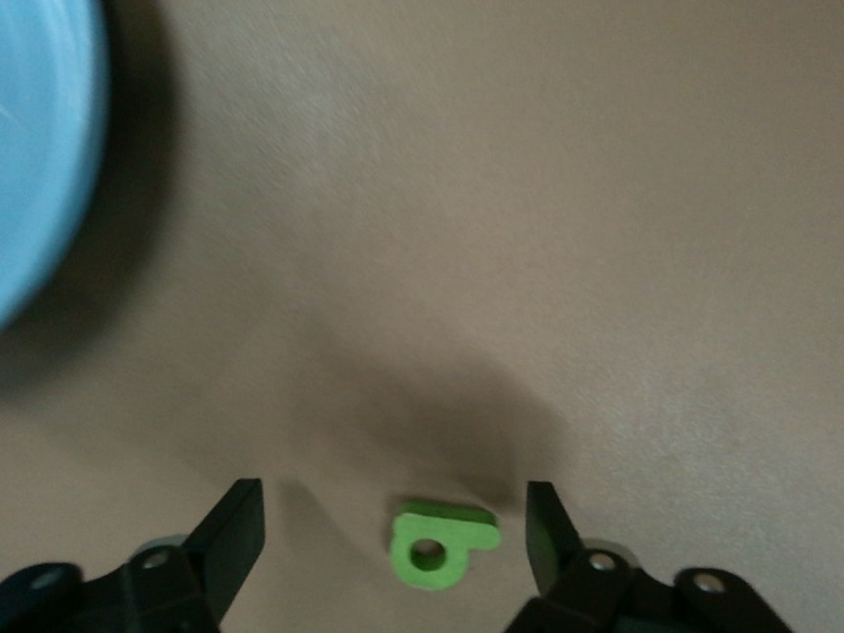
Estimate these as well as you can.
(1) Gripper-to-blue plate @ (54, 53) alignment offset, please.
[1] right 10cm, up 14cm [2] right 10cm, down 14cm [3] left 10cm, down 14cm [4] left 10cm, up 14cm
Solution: [4] left 10cm, up 14cm
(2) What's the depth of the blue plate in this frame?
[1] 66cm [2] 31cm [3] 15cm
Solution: [3] 15cm
